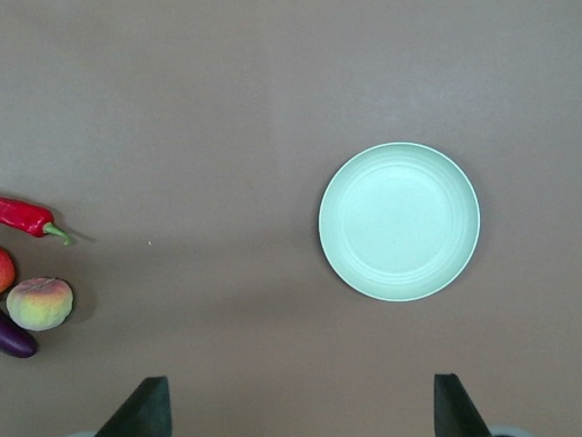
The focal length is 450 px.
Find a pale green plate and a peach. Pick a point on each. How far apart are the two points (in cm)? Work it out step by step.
Pale green plate: at (400, 223), depth ≈ 64.0 cm
Peach: at (39, 304), depth ≈ 61.6 cm
Offset across the image ≈ 51.5 cm
Depth offset = 64.0 - 61.6 = 2.4 cm
Distance = √(offset across the image² + depth offset²) = √(51.5² + 2.4²) = 51.6 cm
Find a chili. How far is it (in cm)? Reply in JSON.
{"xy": [19, 215], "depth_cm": 63.1}
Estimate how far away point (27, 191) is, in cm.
65.9
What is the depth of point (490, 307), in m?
0.655
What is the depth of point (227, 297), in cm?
66.8
